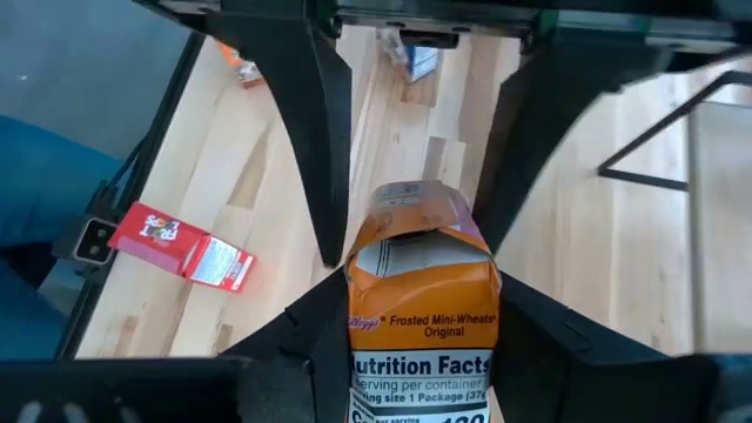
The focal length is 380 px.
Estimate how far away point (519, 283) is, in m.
0.088
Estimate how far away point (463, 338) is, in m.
0.082
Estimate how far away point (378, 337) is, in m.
0.081
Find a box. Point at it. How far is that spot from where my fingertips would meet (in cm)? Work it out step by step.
Where the fingertips would meet: at (420, 276), depth ≈ 10.9 cm
Box: at (153, 236), depth ≈ 29.7 cm
Forward = object depth - fingertip depth = 29.7 - 10.9 = 18.8 cm
Right of the fingertips ≈ -19.2 cm
Down from the fingertips ≈ 0.1 cm
Distance = √(forward² + right² + down²) = √(18.8² + (-19.2)² + 0.1²) = 26.9 cm
